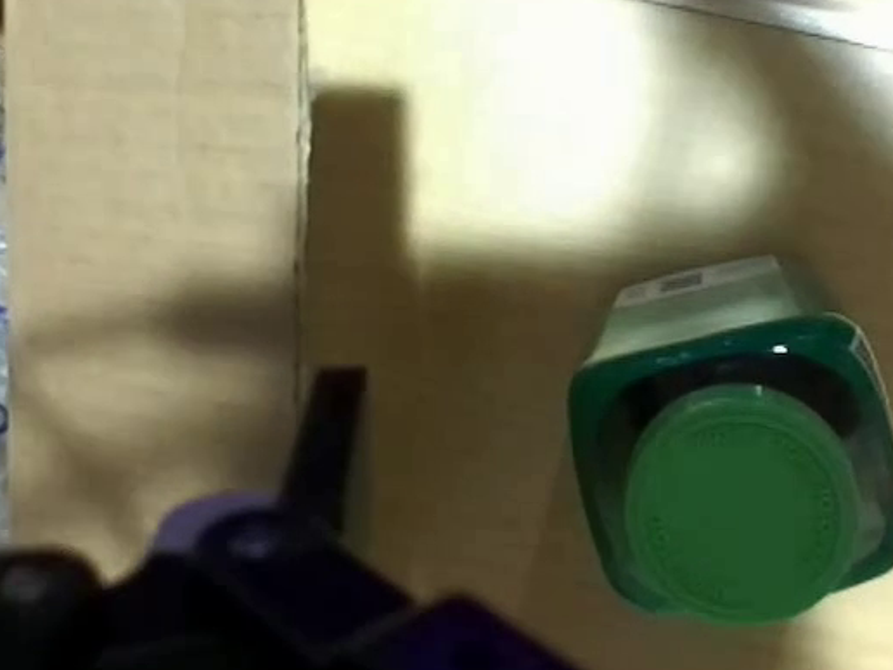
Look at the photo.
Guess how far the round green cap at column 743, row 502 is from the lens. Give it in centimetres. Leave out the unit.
30.9
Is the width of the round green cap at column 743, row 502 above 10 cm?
no
